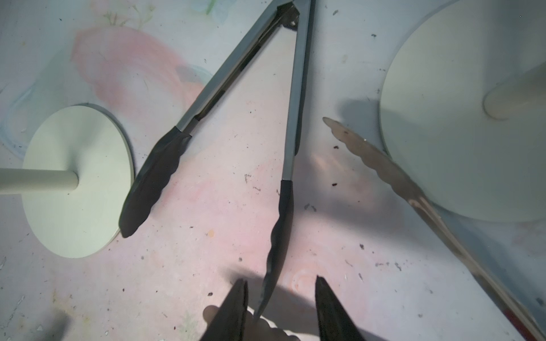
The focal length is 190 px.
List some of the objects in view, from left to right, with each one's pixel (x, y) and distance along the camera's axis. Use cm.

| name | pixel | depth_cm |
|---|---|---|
| white round stand | [76, 180] | 18.8 |
| black-tipped metal tongs | [163, 160] | 15.7 |
| white round stand | [462, 109] | 13.0 |

